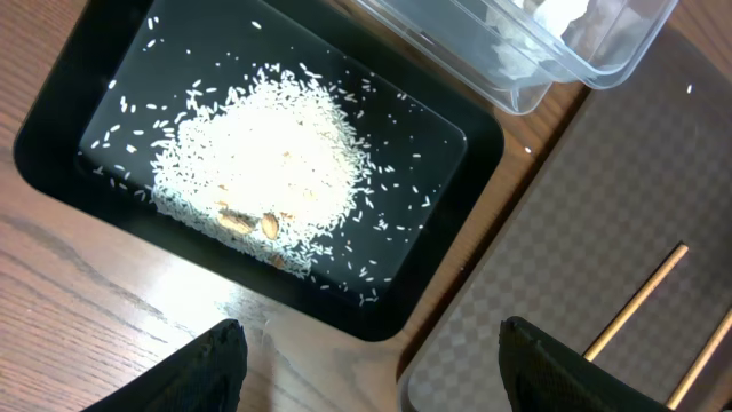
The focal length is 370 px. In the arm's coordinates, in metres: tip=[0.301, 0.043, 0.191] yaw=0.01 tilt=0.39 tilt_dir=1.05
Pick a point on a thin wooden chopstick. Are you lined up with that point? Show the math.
Thin wooden chopstick: pixel (659, 275)
Where the gripper would land: (316, 219)
Error right in the image ≈ 0.330 m
Error up in the image ≈ -0.063 m
Image right, in the arm's axes = (cos(yaw), sin(yaw)) = (cos(0.01), sin(0.01)) = (1.000, 0.010)
Image up, in the arm's axes = (-sin(yaw), cos(yaw)) = (-0.010, 1.000)
Move = error right × image right + error up × image up = 0.330 × (1.000, 0.010) + (-0.063) × (-0.010, 1.000) = (0.331, -0.060) m
New position = tip + move = (0.301, 0.043) + (0.331, -0.060) = (0.632, -0.017) m
Distance to move = √(0.331² + (-0.060)²) = 0.336 m
Lined up (within 0.02 m)? 0.336 ≥ 0.02, so no
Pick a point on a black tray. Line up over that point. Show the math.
Black tray: pixel (64, 115)
Where the gripper would land: (316, 219)
Error right in the image ≈ -0.157 m
Error up in the image ≈ 0.073 m
Image right, in the arm's axes = (cos(yaw), sin(yaw)) = (cos(0.01), sin(0.01)) = (1.000, 0.010)
Image up, in the arm's axes = (-sin(yaw), cos(yaw)) = (-0.010, 1.000)
Move = error right × image right + error up × image up = -0.157 × (1.000, 0.010) + 0.073 × (-0.010, 1.000) = (-0.158, 0.071) m
New position = tip + move = (0.301, 0.043) + (-0.158, 0.071) = (0.143, 0.114) m
Distance to move = √((-0.158)² + 0.071²) = 0.173 m
Lined up before the move (within 0.02 m)? 0.173 ≥ 0.02, so no
